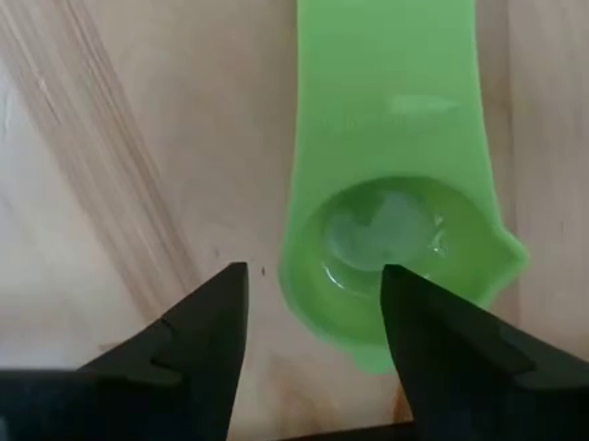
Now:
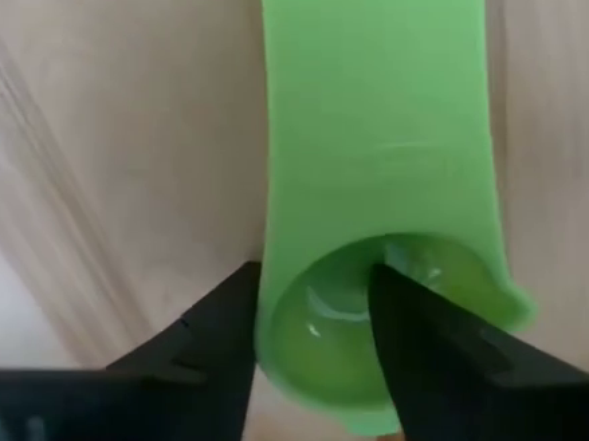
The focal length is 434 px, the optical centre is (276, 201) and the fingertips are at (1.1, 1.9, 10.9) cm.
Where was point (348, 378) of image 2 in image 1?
[357, 322]
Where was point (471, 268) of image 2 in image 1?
[469, 215]
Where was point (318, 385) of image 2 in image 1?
[333, 323]
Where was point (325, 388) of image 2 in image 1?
[338, 326]
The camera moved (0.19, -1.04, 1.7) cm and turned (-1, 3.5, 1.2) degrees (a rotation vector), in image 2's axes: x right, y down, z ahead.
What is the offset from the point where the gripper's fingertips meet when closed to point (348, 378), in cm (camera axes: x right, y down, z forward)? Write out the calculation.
In image 1: (357, 322)
Lens distortion: small
With the camera's turn undone = (357, 322) rotated by (1, -3.5, -1.2) degrees = (332, 311)
Parallax in y = 311 - 378 = -67 px
Pixels from centre = 311 - 201 = 110 px
Depth = (focal length × move down - pixels from centre × move ahead) / parallax = (434 × (-1.04) - 110 × 1.7) / (-67) = (-451.36 - 187) / (-67) = -638.36 / (-67) = 9.5 cm
Right of the camera = (x - centre x) × depth / focal length = (348 - 276) × 9.5 / 434 = 1.6 cm
Down from the camera = (y - centre y) × depth / focal length = (378 - 201) × 9.5 / 434 = 3.9 cm
From the fingertips = (right, down, depth) - fingertips = (1.6, 3.9, 9.5) - (1.1, 1.9, 10.9) = (0.5, 2.0, -1.4) cm
Would closing now pinch that exact spot? maybe
